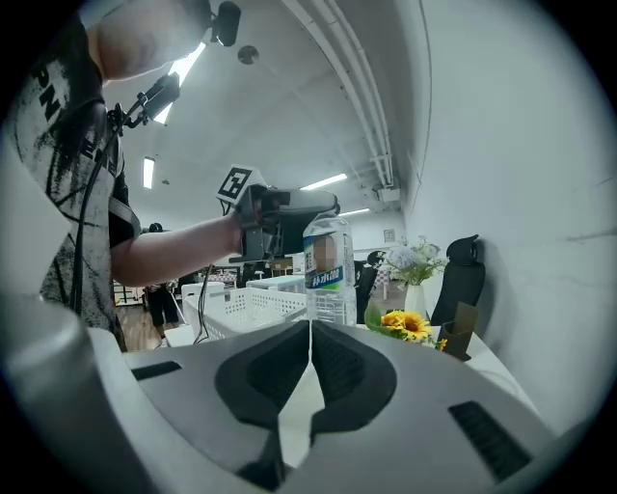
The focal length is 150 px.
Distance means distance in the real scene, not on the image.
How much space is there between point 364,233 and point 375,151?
437.9 cm

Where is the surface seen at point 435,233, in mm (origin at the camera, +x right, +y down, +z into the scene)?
(1588, -181, 1520)

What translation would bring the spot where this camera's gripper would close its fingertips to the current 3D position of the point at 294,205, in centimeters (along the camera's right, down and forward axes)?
(-1.4, -11.0, 8.5)

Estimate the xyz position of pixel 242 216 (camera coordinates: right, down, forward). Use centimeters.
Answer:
(-9.4, -4.4, 19.1)

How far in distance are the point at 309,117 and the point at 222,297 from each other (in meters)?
3.194

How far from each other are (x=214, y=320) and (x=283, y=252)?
18.5cm

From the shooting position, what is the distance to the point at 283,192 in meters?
0.194

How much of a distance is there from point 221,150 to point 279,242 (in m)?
4.012

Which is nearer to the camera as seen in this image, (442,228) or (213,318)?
(213,318)

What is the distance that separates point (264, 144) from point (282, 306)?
3624 mm

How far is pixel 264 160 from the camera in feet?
11.159

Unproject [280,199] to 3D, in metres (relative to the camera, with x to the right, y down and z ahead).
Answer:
(-0.042, -0.069, 0.198)

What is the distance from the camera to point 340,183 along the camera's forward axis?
4474 millimetres

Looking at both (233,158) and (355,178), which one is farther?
(355,178)

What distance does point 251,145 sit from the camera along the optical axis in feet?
9.199

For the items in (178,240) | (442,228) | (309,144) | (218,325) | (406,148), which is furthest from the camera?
(309,144)

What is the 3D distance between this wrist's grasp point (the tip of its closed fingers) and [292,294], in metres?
0.354

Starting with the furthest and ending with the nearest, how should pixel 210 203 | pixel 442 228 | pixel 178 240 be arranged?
1. pixel 210 203
2. pixel 442 228
3. pixel 178 240

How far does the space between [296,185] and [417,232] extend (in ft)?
12.938

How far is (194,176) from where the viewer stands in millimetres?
3437

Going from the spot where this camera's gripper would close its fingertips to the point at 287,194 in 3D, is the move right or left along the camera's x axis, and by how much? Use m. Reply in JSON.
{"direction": "left", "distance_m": 0.024}

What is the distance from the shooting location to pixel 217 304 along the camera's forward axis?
1.471 feet

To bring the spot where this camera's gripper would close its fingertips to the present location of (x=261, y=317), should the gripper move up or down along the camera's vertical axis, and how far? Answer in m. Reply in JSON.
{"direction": "down", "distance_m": 0.217}

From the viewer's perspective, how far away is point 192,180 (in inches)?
141.98

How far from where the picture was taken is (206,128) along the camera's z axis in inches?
81.86

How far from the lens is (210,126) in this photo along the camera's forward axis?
81.20 inches

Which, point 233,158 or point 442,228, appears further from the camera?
point 233,158
